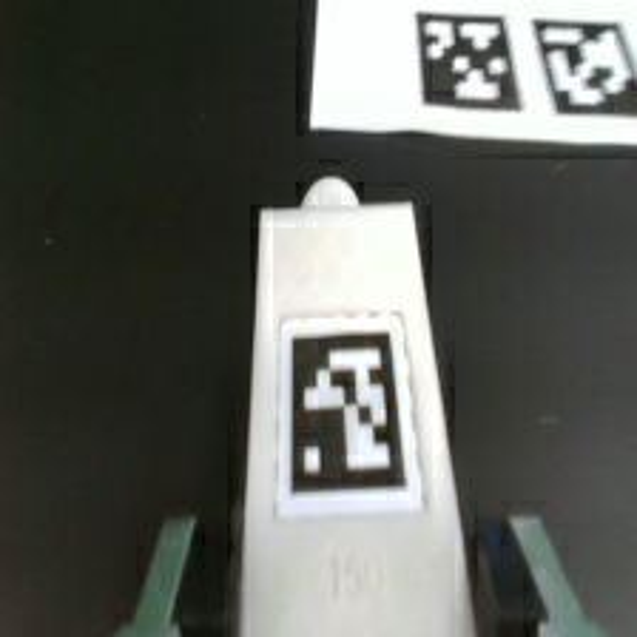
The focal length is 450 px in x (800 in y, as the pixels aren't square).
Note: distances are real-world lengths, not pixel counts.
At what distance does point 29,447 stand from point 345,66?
0.16 meters

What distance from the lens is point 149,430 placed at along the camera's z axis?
147 mm

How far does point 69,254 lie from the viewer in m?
0.18

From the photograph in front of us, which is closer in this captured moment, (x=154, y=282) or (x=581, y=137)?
(x=154, y=282)

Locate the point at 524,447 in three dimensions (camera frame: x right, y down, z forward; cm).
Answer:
(6.5, 2.4, 14.6)

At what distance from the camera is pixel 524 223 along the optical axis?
0.18m

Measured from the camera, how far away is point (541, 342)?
161mm

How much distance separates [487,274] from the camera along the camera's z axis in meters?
0.17

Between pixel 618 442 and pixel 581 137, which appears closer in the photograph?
pixel 618 442

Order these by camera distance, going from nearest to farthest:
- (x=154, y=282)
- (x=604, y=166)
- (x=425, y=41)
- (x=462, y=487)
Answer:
1. (x=462, y=487)
2. (x=154, y=282)
3. (x=604, y=166)
4. (x=425, y=41)

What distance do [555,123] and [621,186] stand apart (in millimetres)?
31

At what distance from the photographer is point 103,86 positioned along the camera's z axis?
8.61 inches

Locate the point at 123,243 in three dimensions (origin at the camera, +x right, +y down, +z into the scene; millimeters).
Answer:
(-79, -16, 179)

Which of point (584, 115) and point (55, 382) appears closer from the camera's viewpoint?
point (55, 382)

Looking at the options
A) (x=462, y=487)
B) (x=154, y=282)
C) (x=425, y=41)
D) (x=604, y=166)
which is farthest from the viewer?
(x=425, y=41)

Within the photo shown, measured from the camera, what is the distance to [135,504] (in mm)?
138

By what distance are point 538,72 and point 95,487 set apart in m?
0.22

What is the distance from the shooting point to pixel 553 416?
0.491ft

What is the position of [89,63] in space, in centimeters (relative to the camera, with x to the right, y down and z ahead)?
(-11.7, -7.0, 22.6)

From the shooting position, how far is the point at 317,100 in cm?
21.4

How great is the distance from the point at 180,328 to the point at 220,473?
3.8 centimetres

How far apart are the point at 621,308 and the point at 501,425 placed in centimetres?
5.9

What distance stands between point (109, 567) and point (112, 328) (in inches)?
2.05
